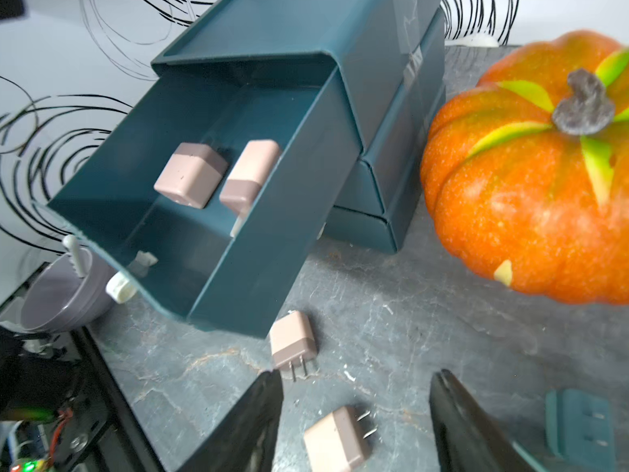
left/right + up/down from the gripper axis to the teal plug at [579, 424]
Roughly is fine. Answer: The gripper should go 0.15 m right and 0.10 m down.
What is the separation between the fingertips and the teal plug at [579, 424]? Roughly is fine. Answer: Distance is 0.18 m.
